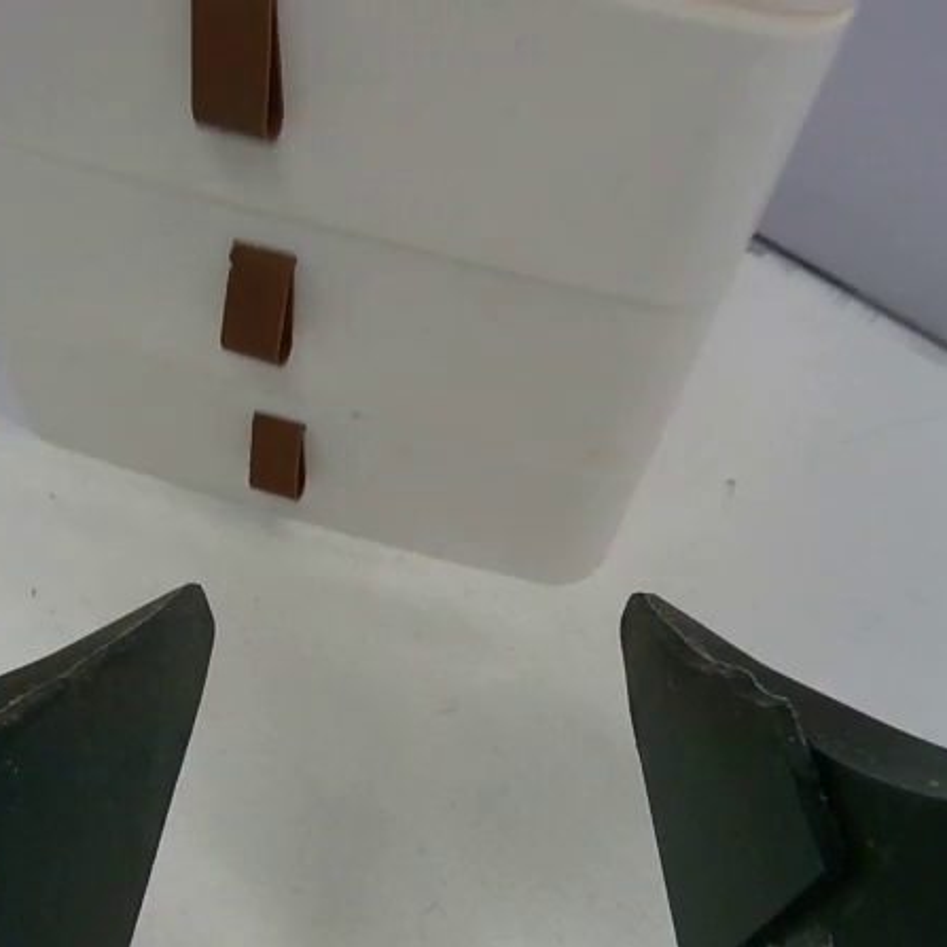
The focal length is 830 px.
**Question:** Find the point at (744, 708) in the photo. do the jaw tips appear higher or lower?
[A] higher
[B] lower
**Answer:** A

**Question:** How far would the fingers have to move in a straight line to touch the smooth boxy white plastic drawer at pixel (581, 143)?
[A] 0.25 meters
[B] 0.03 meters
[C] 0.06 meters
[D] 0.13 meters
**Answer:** D

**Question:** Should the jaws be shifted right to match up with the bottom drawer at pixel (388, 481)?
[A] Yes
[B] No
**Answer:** B

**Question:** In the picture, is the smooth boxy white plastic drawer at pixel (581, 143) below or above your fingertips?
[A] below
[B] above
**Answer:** B

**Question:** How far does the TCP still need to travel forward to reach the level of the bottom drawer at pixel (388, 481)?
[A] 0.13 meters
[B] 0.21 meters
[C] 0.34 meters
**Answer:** A

